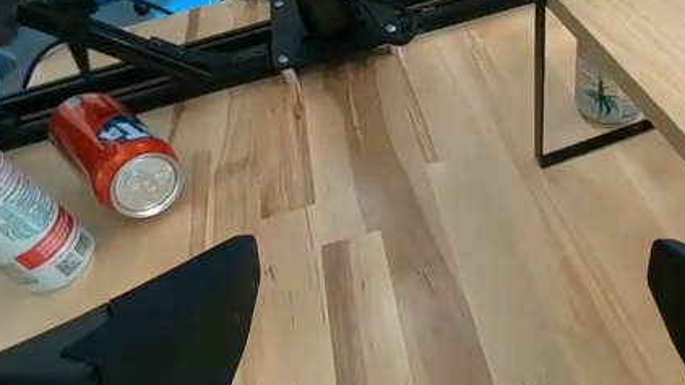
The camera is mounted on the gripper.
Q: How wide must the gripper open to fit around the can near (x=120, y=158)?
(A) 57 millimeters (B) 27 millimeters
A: A
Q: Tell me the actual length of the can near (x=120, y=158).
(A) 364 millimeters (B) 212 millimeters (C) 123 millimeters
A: C
